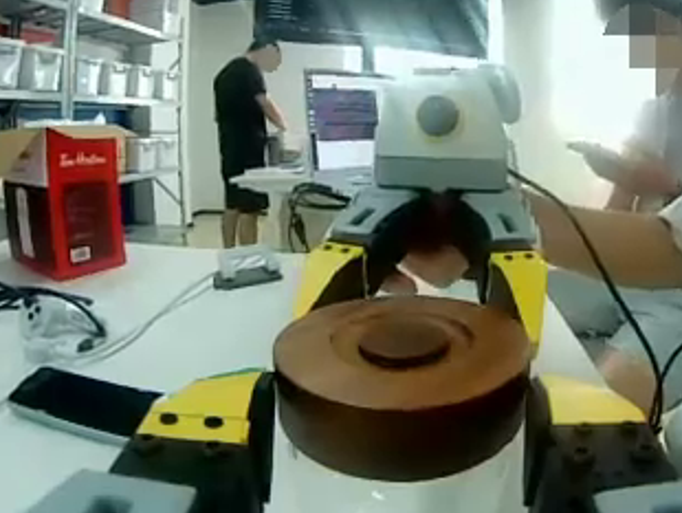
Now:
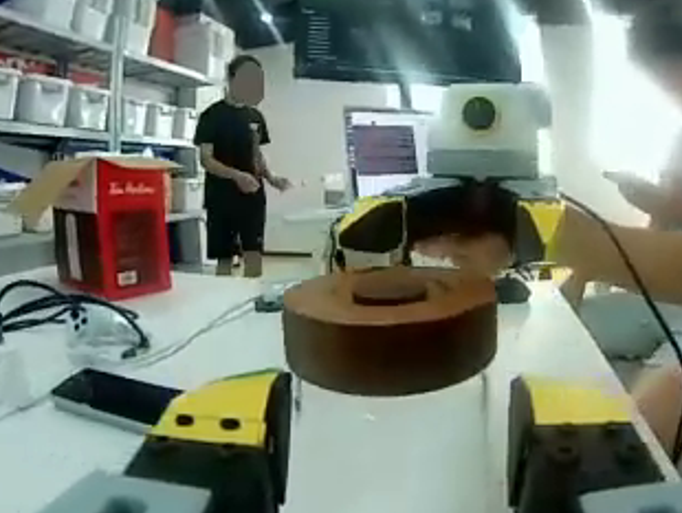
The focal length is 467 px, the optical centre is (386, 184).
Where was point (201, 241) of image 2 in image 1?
[154, 202]
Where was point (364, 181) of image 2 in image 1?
[324, 148]
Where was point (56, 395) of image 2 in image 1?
[13, 401]
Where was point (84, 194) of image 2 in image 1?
[35, 167]
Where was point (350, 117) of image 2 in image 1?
[311, 80]
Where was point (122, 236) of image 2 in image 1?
[73, 210]
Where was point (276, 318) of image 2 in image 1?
[235, 296]
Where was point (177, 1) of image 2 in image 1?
out of view
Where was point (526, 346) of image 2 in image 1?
hidden
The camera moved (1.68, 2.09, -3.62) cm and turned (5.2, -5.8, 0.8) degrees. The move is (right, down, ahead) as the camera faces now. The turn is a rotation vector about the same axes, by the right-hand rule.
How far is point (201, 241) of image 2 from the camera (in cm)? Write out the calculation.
Same point in image 1: (154, 202)
Lens distortion: too large to triangulate
Depth ≈ 348.0 cm
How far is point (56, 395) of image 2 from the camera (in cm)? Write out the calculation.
Same point in image 1: (13, 401)
Lens distortion: too large to triangulate
Depth ≈ 32.7 cm
